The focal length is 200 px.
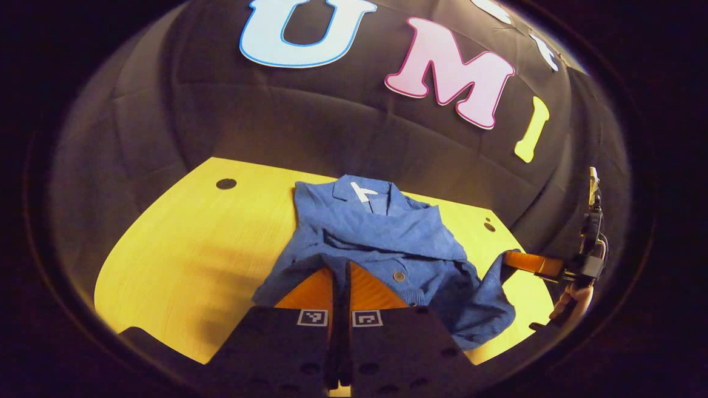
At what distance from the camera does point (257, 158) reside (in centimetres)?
50.2

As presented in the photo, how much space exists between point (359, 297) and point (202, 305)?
25.1 centimetres

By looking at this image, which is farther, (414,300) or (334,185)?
(334,185)

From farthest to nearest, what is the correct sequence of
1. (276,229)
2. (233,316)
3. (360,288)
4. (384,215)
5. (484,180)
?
(484,180)
(384,215)
(276,229)
(233,316)
(360,288)

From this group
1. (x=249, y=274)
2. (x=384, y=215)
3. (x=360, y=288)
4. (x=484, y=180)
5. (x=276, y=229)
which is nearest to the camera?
(x=360, y=288)

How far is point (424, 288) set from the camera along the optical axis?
28.4cm

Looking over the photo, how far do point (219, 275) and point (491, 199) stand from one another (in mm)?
903

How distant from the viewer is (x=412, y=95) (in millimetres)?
382

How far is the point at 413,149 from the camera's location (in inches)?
19.70

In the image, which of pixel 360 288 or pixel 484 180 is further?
pixel 484 180

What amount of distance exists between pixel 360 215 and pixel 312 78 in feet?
1.194

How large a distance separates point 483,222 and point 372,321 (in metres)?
0.679

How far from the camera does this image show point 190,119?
0.350 meters

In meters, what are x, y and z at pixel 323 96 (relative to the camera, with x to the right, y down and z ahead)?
(-0.064, -0.263, 0.378)

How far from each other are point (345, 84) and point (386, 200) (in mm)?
341

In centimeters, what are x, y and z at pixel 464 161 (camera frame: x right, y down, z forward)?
(34.3, -13.0, 51.9)

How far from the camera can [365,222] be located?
39.5cm

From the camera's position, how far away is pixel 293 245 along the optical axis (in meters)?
0.300

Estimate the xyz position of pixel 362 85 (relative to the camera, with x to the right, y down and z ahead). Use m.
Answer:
(0.023, -0.289, 0.365)

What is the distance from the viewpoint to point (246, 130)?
41.8cm

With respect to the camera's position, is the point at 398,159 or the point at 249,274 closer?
the point at 249,274

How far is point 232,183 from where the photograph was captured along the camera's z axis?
430 mm

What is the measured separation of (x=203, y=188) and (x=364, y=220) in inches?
15.94
